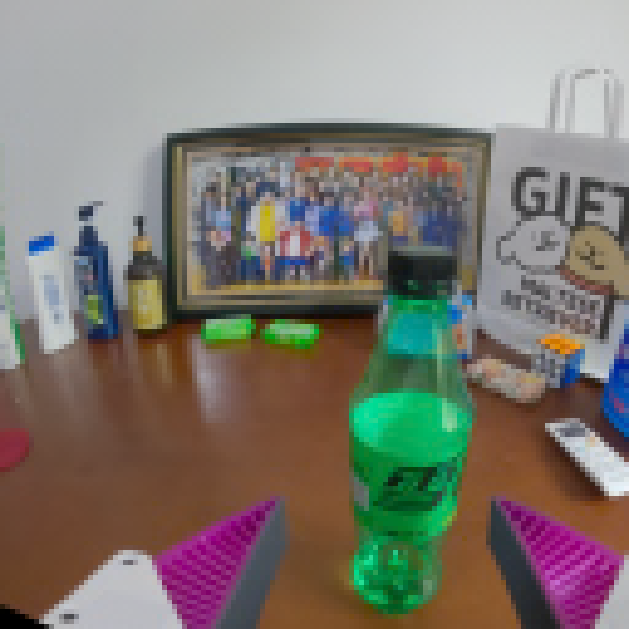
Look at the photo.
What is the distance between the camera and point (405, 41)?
approximately 70.3 cm
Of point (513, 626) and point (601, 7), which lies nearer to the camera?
point (513, 626)
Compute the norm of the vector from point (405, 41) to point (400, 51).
approximately 2.4 cm
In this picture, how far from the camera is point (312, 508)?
approximately 35.8 cm
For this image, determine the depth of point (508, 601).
approximately 23.9 cm
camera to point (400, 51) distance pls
approximately 71.1 cm
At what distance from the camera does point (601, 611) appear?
approximately 6.1 cm
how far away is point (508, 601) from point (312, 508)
approximately 18.8 cm
